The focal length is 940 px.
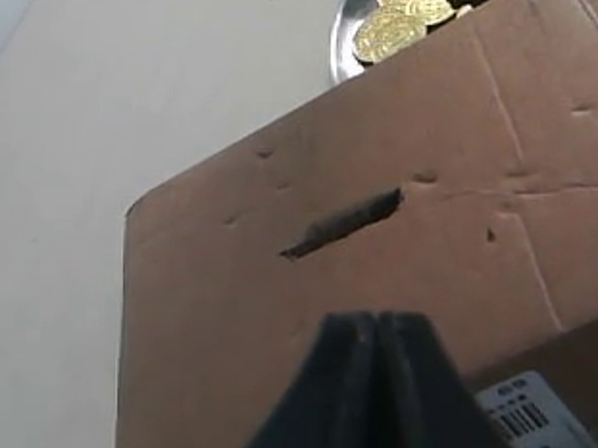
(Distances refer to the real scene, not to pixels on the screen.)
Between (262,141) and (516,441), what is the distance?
144 millimetres

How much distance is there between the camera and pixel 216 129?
1.829 feet

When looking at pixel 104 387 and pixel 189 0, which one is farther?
pixel 189 0

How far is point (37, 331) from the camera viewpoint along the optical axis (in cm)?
55.2

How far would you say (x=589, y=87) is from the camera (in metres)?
0.28

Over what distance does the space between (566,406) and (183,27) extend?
0.45m

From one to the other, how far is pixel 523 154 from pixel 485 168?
13 millimetres

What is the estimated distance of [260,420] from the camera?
28.3 cm

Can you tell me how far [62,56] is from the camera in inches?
28.11

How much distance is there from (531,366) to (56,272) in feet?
1.25

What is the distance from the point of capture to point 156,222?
363 millimetres

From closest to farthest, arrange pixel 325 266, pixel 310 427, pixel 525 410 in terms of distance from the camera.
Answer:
pixel 310 427 → pixel 525 410 → pixel 325 266

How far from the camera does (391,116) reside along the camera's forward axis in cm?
32.0

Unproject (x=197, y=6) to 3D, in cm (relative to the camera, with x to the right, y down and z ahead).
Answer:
(-7.0, -14.9, 64.4)

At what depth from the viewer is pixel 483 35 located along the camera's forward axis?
31.5 centimetres

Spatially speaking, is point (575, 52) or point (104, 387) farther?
point (104, 387)

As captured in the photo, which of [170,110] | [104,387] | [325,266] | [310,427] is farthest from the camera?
[170,110]

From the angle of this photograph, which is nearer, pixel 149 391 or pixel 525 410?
pixel 525 410

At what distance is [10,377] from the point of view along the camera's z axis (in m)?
0.54

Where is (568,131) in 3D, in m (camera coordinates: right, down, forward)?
(0.079, -0.027, 0.273)

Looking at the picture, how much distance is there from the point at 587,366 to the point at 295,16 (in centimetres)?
37.2

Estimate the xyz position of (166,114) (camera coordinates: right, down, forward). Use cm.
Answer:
(-8.3, -6.9, 59.6)

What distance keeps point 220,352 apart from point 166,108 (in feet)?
1.05
